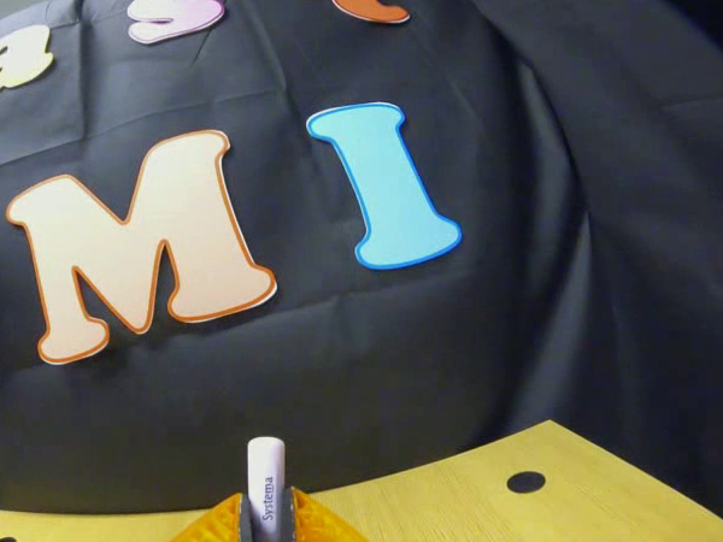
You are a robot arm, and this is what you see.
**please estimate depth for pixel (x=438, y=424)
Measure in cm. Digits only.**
54.5

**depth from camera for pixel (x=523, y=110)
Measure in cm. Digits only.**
65.8

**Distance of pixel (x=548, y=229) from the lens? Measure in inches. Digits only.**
25.4

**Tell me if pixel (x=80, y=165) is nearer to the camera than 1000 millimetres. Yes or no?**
Yes

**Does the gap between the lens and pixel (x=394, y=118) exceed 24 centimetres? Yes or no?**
Yes

